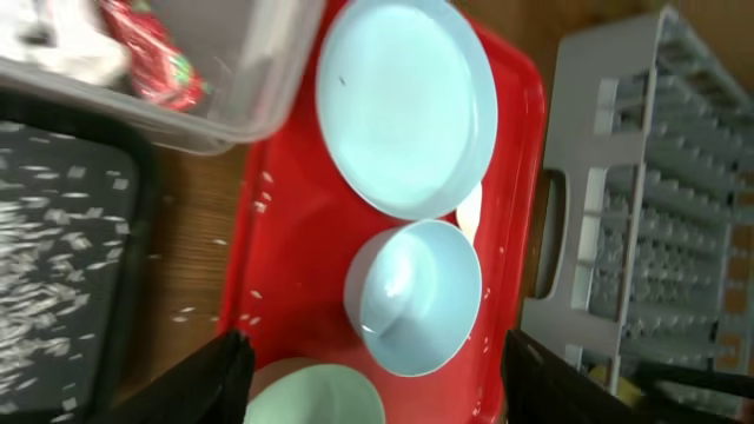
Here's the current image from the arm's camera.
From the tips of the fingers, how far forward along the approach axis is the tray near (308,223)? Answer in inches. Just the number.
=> 7.0
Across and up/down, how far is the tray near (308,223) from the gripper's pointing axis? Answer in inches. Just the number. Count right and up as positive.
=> -2.0, -2.3
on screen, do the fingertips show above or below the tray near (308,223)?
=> below
